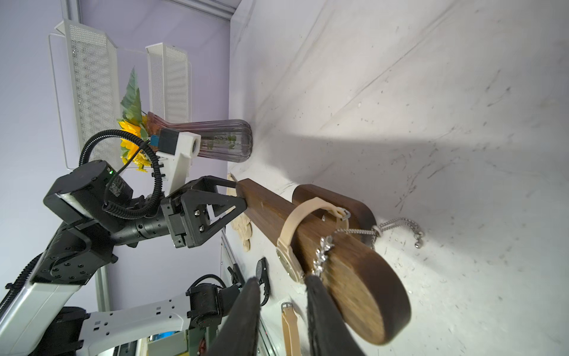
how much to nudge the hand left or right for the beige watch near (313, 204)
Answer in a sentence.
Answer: Compared with the fingertips, the beige watch near (313, 204) sits off to the side by 1 inch to the right.
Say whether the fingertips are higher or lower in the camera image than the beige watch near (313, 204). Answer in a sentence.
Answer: In the camera image, the fingertips appear lower than the beige watch near (313, 204).
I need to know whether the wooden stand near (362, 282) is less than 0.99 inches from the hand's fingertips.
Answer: no
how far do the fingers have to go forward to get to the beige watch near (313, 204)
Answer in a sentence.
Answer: The gripper's remaining advance to be level with the beige watch near (313, 204) is 3 inches.
